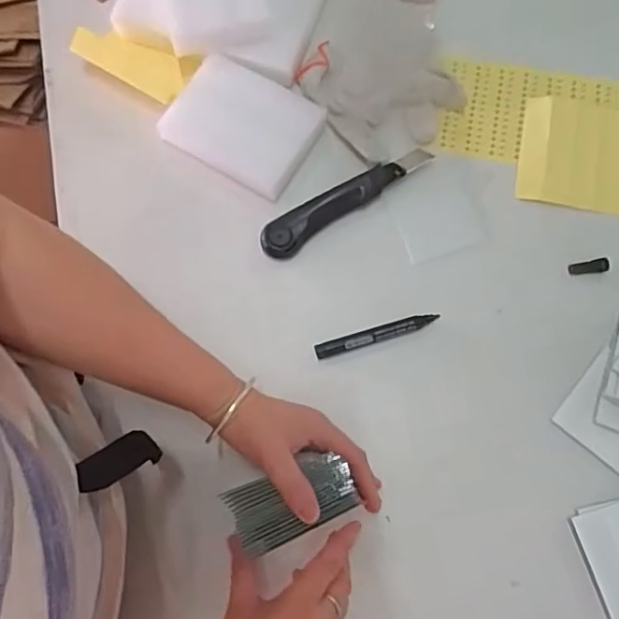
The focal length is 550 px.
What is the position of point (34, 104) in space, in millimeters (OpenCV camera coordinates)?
(-335, -250, 675)

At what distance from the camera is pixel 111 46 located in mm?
582

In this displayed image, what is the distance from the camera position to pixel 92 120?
557 mm

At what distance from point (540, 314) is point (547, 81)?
255mm

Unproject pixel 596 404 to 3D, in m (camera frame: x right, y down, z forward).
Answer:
(0.254, 0.084, 0.492)

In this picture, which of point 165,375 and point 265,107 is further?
point 265,107

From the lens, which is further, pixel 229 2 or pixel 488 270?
pixel 229 2

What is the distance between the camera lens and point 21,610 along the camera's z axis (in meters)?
0.23

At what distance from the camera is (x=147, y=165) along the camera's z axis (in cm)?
54.4

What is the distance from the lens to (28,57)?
2.167 feet

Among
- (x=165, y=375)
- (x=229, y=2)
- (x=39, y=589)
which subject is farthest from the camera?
(x=229, y=2)

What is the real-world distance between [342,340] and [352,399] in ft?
0.21

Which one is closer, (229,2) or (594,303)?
(594,303)

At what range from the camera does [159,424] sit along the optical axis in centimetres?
50.0

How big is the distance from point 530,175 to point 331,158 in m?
0.20

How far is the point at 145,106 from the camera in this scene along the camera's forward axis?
551mm

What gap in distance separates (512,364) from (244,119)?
34.7cm

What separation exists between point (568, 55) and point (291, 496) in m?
0.75

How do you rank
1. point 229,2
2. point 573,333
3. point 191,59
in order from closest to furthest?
point 573,333 → point 191,59 → point 229,2

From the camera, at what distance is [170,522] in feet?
1.53

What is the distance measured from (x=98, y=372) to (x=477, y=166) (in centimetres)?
40.8

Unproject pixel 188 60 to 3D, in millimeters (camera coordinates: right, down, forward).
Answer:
(-124, -256, 569)

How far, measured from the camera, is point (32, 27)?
26.17 inches
